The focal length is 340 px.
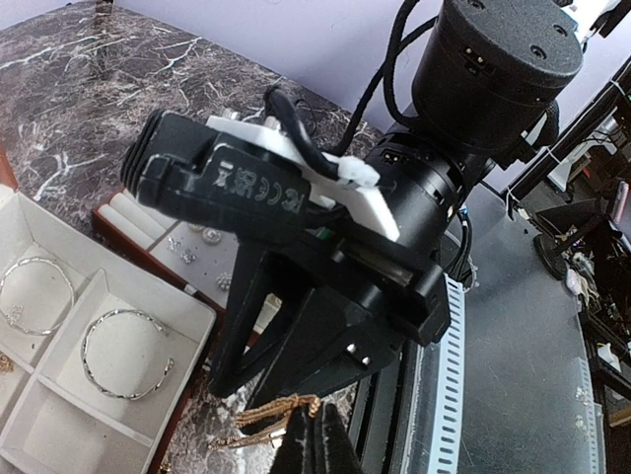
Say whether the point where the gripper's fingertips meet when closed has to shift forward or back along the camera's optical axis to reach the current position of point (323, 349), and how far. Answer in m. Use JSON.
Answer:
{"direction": "forward", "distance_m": 0.026}

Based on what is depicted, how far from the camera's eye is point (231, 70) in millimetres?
487

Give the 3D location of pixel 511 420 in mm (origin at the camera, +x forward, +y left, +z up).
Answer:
(305, -238, -211)

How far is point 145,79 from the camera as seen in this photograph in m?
0.39

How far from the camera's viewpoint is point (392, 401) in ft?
0.89

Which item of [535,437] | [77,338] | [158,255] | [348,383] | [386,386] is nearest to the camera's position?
[348,383]

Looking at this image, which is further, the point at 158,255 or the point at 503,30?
the point at 158,255

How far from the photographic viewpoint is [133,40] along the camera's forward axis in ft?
1.43

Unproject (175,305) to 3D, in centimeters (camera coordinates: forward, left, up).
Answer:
(19.8, 8.2, -4.2)

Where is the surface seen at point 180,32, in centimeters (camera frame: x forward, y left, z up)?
(51.4, 23.2, 37.9)

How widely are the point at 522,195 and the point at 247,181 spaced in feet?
2.37

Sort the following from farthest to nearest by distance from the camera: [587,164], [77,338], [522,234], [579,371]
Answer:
[587,164]
[522,234]
[579,371]
[77,338]

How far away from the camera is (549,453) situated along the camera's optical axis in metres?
0.29

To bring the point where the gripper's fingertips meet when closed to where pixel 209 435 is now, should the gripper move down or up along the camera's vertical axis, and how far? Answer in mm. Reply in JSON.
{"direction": "down", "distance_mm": 80}

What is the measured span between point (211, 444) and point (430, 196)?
20.4 centimetres

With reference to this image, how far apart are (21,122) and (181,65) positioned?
0.842 ft

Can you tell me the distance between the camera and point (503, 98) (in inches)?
3.84

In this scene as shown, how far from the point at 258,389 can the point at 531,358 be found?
43.7 cm

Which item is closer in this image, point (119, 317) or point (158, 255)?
point (119, 317)

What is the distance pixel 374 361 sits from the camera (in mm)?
148

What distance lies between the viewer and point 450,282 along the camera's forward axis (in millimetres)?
402

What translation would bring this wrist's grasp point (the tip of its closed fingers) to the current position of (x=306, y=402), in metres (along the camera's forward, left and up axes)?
(-0.003, 0.003, 0.007)

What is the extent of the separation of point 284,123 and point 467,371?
0.35 metres

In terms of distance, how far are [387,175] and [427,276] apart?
55 millimetres

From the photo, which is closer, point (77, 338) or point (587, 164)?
point (77, 338)

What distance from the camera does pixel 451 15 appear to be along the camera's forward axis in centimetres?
9.0

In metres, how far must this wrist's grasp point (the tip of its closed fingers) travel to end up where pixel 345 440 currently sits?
0.02
